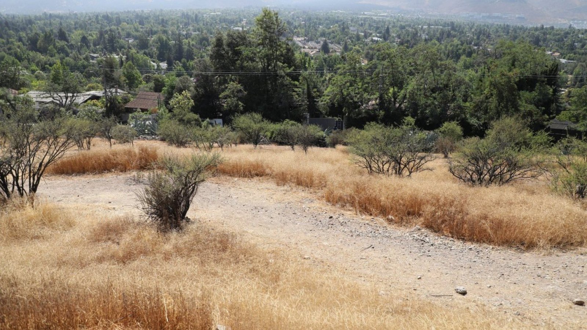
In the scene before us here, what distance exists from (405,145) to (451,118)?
2918 centimetres

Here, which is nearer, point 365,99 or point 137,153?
point 137,153

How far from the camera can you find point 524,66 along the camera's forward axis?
40.5 meters

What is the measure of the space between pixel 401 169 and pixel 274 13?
3421 cm

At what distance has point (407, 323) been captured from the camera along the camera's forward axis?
12.9 feet

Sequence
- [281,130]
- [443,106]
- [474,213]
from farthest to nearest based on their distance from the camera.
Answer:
[443,106] → [281,130] → [474,213]

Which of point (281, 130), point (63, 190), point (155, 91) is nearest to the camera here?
point (63, 190)

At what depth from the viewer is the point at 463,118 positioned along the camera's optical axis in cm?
3919

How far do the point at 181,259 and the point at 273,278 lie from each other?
1482mm

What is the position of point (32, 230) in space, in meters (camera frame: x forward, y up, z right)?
(6.57, -1.21, -4.82)

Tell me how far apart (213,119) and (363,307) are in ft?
126

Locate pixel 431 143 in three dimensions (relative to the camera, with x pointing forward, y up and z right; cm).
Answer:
(2403, 142, 930)

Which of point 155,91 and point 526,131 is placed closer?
point 526,131

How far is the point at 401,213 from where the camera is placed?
892 cm

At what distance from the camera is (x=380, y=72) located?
135 feet

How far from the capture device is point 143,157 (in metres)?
13.8

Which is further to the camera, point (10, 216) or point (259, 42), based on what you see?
point (259, 42)

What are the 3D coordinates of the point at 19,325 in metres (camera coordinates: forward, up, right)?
(3.16, -1.43, -2.43)

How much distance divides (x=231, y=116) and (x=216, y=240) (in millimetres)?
31490

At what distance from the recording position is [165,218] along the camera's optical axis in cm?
712

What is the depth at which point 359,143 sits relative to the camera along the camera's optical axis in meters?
15.4

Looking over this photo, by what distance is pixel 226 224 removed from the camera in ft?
26.5

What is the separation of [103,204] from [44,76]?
8629 cm
